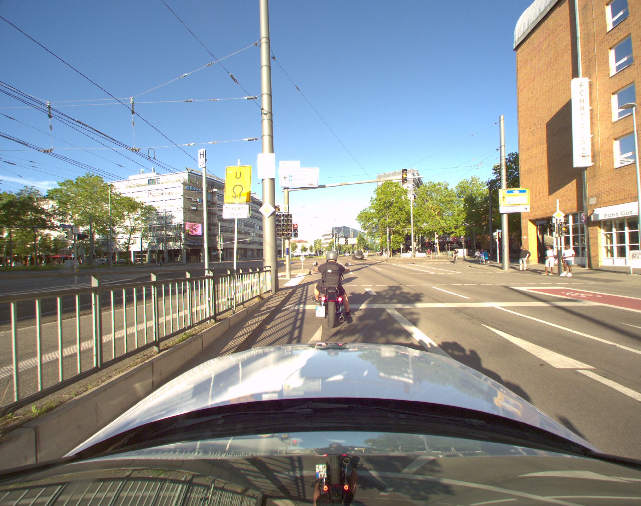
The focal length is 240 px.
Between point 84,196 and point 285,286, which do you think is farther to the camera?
point 84,196

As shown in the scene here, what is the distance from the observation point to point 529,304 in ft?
22.3

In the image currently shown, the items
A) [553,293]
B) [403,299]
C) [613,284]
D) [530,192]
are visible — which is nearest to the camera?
[403,299]

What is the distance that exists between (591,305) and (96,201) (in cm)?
6931

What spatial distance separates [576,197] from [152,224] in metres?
83.1

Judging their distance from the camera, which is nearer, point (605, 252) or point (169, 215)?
point (605, 252)

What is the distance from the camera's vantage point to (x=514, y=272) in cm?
1653

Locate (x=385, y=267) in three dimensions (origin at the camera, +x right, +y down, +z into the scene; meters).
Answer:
(5.67, 1.52, 22.63)

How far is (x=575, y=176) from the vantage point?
664 inches

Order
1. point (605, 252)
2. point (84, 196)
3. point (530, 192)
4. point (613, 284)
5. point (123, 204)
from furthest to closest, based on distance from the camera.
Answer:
point (123, 204)
point (84, 196)
point (530, 192)
point (605, 252)
point (613, 284)

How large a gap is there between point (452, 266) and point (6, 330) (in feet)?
87.0

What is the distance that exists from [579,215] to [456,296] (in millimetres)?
16533

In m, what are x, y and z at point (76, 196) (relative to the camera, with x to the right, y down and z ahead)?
(-54.37, -11.89, 52.42)

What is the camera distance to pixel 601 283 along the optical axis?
10813mm

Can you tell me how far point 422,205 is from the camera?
62904mm

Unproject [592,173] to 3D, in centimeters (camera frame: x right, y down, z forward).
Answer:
(1752, -505, 1571)

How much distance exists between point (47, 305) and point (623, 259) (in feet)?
77.4

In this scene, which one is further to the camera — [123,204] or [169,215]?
[169,215]

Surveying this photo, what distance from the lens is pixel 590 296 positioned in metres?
7.87

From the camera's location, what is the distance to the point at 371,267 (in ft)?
74.4

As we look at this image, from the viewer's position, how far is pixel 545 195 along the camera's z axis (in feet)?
63.1

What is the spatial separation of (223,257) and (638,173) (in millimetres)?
82171

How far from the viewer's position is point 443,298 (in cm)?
778
